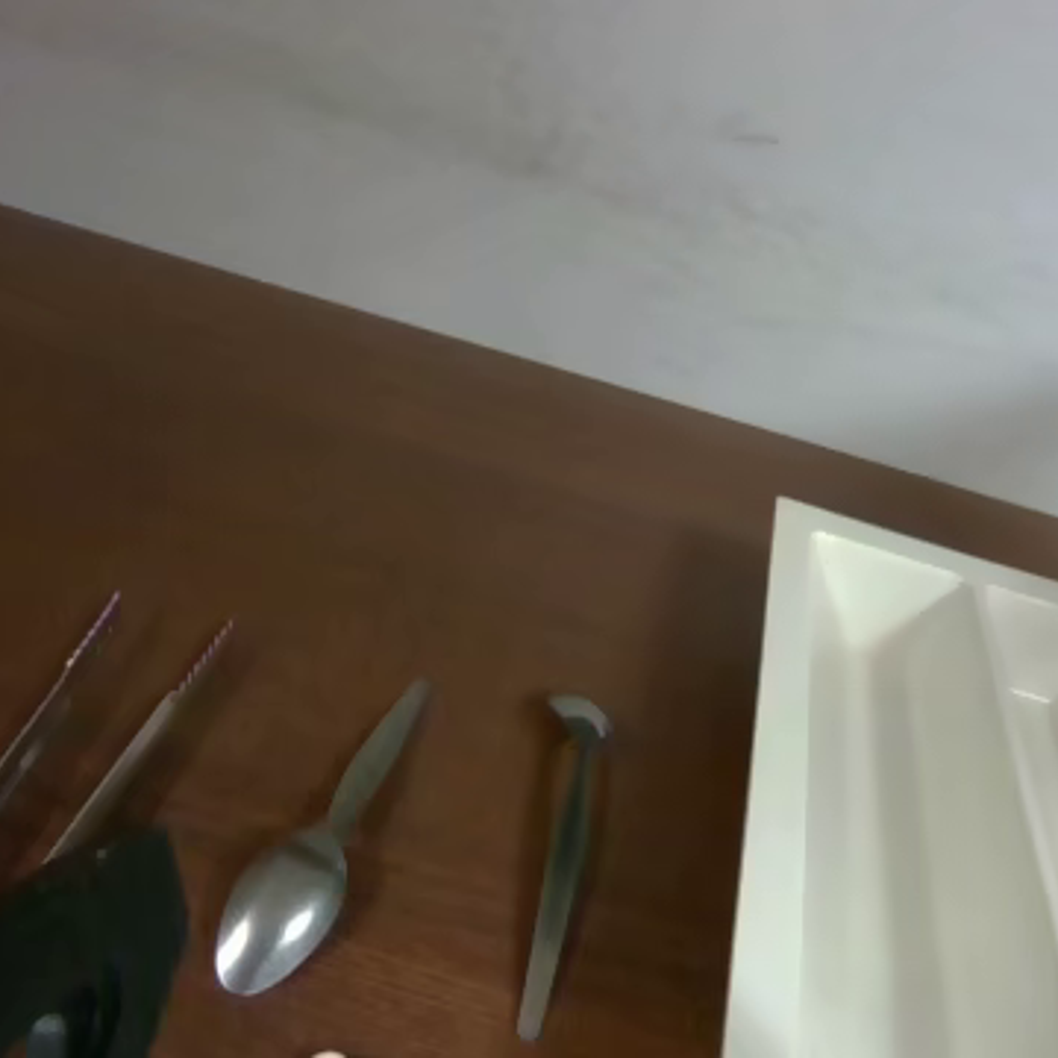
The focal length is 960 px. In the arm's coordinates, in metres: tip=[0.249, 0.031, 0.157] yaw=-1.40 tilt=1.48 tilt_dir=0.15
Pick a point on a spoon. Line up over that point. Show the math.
Spoon: at (289, 891)
Going straight down, the gripper lands: below the image
Error right in the image: about -0.056 m
Error up in the image: about 0.102 m
Image right, in the arm's axes = (cos(yaw), sin(yaw)) = (cos(-1.40), sin(-1.40)) = (0.170, -0.985)
Image up, in the arm's axes = (-sin(yaw), cos(yaw)) = (0.985, 0.170)
Move = error right * image right + error up * image up = -0.056 * (0.170, -0.985) + 0.102 * (0.985, 0.170) = (0.091, 0.073) m
Goal = tip + move = (0.249, 0.031) + (0.091, 0.073) = (0.340, 0.104) m
Length of the move = sqrt(0.091^2 + 0.073^2) = 0.117 m
Lined up to begin with (within 0.02 m)? 0.117 >= 0.02, so no
